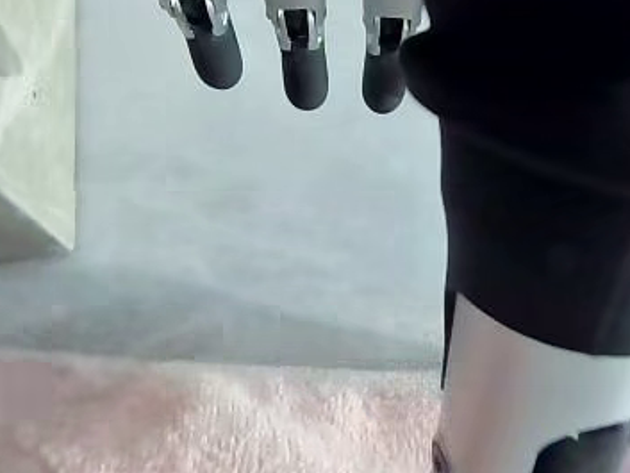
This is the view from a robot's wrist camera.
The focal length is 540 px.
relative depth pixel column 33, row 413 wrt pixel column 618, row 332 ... 12.7 cm.
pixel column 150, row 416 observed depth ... 17.9 cm.
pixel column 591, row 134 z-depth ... 4.6 cm.
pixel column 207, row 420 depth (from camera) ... 17.5 cm.
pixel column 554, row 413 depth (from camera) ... 6.6 cm.
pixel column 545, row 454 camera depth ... 7.0 cm.
